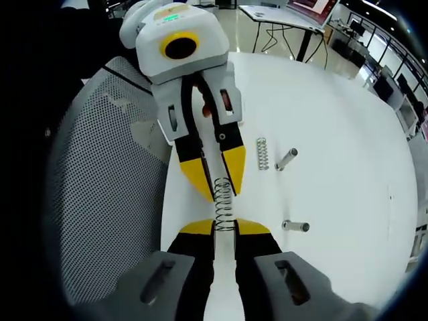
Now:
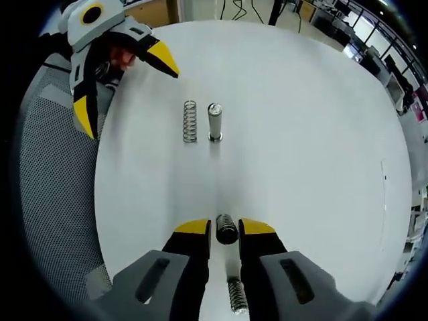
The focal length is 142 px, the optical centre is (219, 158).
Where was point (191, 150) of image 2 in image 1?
[263, 175]
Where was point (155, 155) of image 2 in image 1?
hidden
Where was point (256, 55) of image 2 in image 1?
[299, 99]
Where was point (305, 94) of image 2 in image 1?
[333, 134]
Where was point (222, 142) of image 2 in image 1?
[283, 171]
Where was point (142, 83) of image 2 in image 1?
hidden
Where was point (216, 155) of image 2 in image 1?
[279, 180]
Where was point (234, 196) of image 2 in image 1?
[290, 209]
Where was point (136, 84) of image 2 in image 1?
hidden
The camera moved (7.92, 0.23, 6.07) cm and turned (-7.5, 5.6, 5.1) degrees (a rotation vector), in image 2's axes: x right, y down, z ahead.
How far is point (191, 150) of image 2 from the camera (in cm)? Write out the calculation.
Match in image 1: (263, 175)
Lens distortion: small
With the camera's turn undone = (263, 175) rotated by (7.5, -5.6, -5.1) degrees = (248, 153)
Shift in x = 248 - 191 = 57 px
Pixels from centre = 248 - 219 = 29 px
Depth = (focal length * move right - pixels from centre * move ahead) / shift = (142 * 7.92 - 29 * 6.07) / 57 = (1124.64 - 176.03) / 57 = 948.61 / 57 = 16.6 cm
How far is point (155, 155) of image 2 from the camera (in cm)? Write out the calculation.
Match in image 1: hidden, so can't triangulate
Depth by eye ~ 15.6 cm
